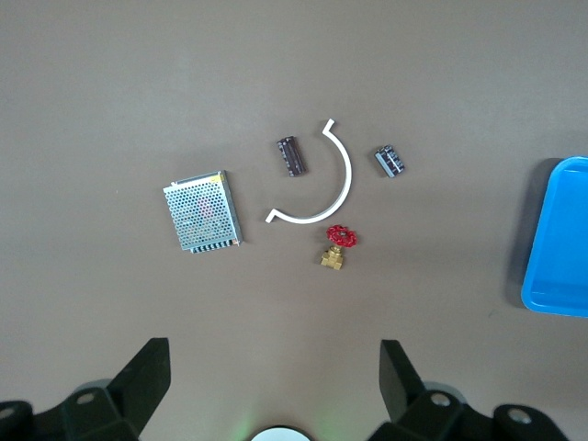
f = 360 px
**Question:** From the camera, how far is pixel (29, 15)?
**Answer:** 572 millimeters

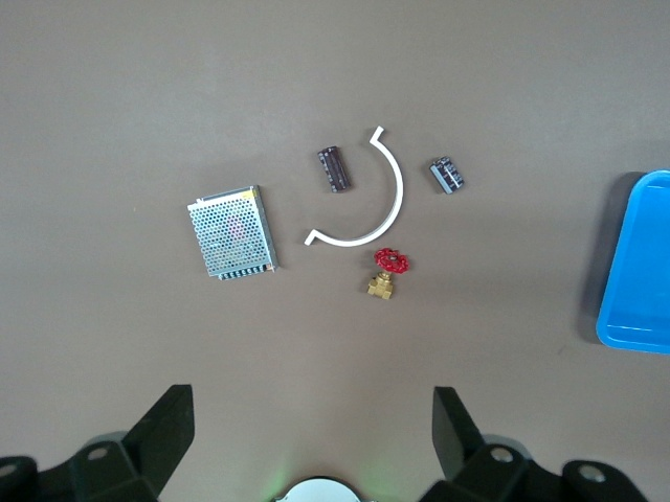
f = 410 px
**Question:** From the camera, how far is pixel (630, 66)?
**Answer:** 543 millimeters

